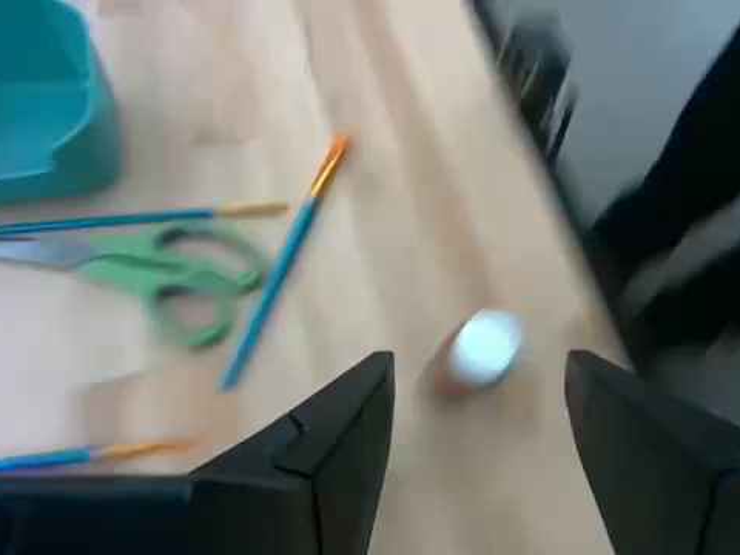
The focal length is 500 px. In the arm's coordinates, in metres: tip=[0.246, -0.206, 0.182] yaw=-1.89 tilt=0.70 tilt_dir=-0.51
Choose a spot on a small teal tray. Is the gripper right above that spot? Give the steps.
Small teal tray: at (28, 107)
Where the gripper would land: (403, 425)
Offset right in the image ≈ -0.247 m
Offset up in the image ≈ 0.194 m
Image right, in the arm's axes = (cos(yaw), sin(yaw)) = (cos(-1.89), sin(-1.89)) = (-0.314, -0.949)
Image up, in the arm's axes = (-sin(yaw), cos(yaw)) = (0.949, -0.314)
Move = offset right · image right + offset up · image up = -0.247 · (-0.314, -0.949) + 0.194 · (0.949, -0.314) = (0.262, 0.173) m
Target = tip + move = (0.246, -0.206) + (0.262, 0.173) = (0.508, -0.033) m
Distance to move = √(0.262² + 0.173²) = 0.314 m
Lined up (within 0.02 m)? 0.314 ≥ 0.02, so no
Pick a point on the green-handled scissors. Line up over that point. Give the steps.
Green-handled scissors: at (128, 261)
Where the gripper would land: (403, 425)
Offset right in the image ≈ -0.166 m
Offset up in the image ≈ 0.091 m
Image right, in the arm's axes = (cos(yaw), sin(yaw)) = (cos(-1.89), sin(-1.89)) = (-0.314, -0.949)
Image up, in the arm's axes = (-sin(yaw), cos(yaw)) = (0.949, -0.314)
Move = offset right · image right + offset up · image up = -0.166 · (-0.314, -0.949) + 0.091 · (0.949, -0.314) = (0.138, 0.129) m
Target = tip + move = (0.246, -0.206) + (0.138, 0.129) = (0.384, -0.077) m
Distance to move = √(0.138² + 0.129²) = 0.189 m
Lined up before the move (within 0.02 m)? 0.189 ≥ 0.02, so no
